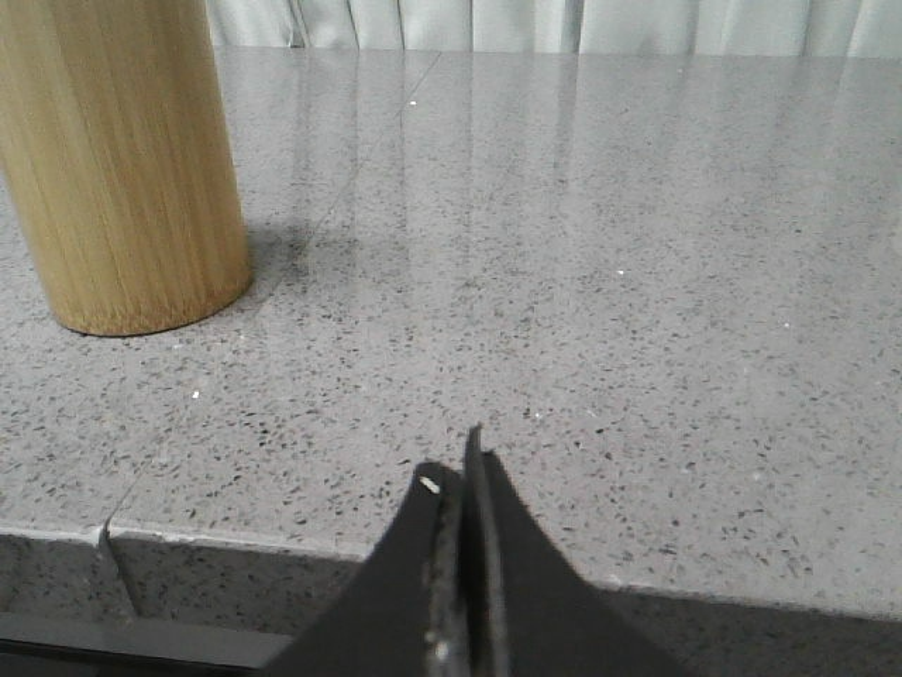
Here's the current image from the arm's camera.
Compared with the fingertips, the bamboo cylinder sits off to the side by 11.4 cm left.
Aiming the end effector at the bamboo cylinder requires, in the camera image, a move up.
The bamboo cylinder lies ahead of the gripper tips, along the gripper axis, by 13.9 cm.
